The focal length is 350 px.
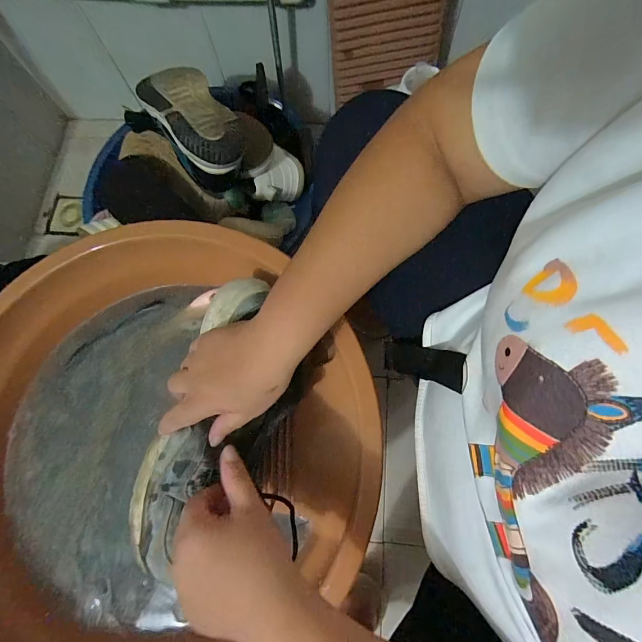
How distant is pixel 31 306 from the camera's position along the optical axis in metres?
0.445

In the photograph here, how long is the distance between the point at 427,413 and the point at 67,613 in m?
0.442

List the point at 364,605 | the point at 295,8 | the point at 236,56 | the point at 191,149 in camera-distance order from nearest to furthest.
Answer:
the point at 191,149
the point at 364,605
the point at 295,8
the point at 236,56

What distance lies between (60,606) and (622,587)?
0.514 m

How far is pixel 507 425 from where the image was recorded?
187 mm

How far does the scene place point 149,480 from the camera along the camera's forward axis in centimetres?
30.7

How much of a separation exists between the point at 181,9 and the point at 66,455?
0.813 meters

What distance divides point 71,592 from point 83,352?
0.273 metres

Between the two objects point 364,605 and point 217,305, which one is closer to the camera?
point 217,305

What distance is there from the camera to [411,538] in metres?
0.652

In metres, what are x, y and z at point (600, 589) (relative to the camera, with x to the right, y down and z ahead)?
(0.109, 0.105, 0.138)

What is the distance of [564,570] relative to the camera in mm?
152

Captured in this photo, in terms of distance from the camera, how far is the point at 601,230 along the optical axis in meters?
0.158

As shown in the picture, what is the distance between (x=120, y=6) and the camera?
2.320ft

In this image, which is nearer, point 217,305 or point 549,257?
point 549,257

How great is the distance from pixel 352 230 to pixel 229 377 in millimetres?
151

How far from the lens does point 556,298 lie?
6.84 inches

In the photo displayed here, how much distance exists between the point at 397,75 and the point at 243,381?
2.343 ft

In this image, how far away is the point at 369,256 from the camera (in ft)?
0.921

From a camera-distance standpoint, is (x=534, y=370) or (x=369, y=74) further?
(x=369, y=74)

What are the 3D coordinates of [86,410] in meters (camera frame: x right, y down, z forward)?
(-0.298, 0.114, 0.451)

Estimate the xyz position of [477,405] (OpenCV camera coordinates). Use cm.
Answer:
(10.7, 5.8, 24.4)

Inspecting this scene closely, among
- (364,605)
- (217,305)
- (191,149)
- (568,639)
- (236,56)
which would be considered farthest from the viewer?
(236,56)
